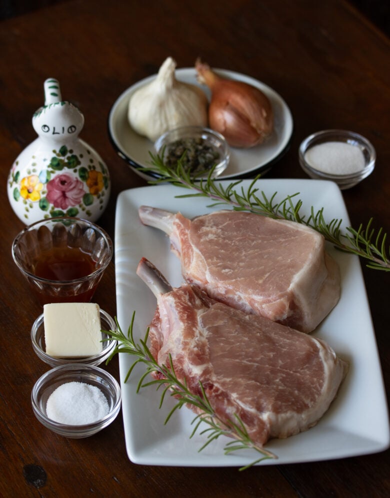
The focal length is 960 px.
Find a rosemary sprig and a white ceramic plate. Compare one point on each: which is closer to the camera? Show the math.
Rosemary sprig: at (184, 396), depth ≈ 64.7 cm
White ceramic plate: at (237, 158), depth ≈ 89.8 cm
Depths: 64.7 < 89.8
Closer: rosemary sprig
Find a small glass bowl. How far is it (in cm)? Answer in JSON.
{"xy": [76, 376], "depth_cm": 70.1}
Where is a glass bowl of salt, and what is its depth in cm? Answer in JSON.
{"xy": [76, 399], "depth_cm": 67.8}
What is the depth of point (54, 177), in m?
0.782
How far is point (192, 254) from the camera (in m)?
0.743
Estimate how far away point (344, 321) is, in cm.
71.2
